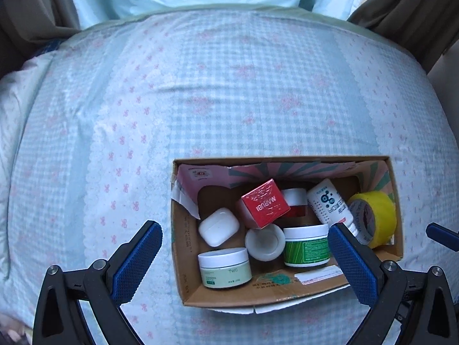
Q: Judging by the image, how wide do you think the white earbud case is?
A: Around 5.8 cm, I'd say.
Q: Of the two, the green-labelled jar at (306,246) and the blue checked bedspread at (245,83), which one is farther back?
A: Looks like the blue checked bedspread.
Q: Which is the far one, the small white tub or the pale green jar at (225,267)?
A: That's the small white tub.
